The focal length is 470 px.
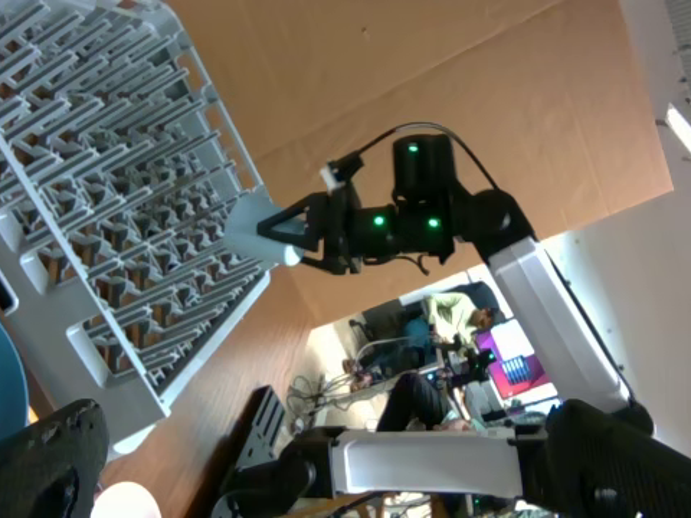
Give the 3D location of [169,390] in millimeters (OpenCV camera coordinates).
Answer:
(-197, 147, 515)

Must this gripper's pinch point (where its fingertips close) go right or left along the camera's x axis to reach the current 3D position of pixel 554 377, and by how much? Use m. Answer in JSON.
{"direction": "right", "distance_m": 0.211}

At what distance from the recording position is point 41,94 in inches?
21.20

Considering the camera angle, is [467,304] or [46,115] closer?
[46,115]

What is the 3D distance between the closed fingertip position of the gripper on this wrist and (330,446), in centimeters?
46.4

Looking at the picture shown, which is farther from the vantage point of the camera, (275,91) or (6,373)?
(275,91)

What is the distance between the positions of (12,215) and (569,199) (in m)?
0.916

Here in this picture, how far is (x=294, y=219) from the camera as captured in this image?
51.8 centimetres

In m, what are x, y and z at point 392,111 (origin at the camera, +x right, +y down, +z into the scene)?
(0.091, -0.291, 0.927)

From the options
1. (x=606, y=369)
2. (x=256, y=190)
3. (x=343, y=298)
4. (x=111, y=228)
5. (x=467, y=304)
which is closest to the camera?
(x=606, y=369)

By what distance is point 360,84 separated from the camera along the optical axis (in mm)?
914

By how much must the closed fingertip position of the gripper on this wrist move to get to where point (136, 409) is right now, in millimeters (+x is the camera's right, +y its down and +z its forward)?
(-179, 98, 305)

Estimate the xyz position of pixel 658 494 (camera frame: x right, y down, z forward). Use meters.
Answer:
(0.044, 0.034, 0.067)

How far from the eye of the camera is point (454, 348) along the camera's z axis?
2.999m

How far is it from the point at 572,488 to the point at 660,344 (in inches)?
161.63

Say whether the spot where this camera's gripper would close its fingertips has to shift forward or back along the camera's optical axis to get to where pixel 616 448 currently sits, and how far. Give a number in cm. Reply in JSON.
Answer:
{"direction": "back", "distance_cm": 1.9}

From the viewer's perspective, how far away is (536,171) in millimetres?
929

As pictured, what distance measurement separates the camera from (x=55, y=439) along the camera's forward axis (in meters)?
0.077

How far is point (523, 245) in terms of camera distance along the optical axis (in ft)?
1.510

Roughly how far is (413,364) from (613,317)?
1.533 meters

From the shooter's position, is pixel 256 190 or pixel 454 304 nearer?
pixel 256 190

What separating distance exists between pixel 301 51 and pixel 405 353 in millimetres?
2666

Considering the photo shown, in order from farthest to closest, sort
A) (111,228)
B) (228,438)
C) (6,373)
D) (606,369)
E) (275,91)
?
(275,91), (228,438), (111,228), (606,369), (6,373)

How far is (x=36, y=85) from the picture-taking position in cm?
50.9

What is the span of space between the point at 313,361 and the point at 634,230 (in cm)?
238.8

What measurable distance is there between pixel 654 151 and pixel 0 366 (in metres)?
1.037

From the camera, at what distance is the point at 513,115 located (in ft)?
2.951
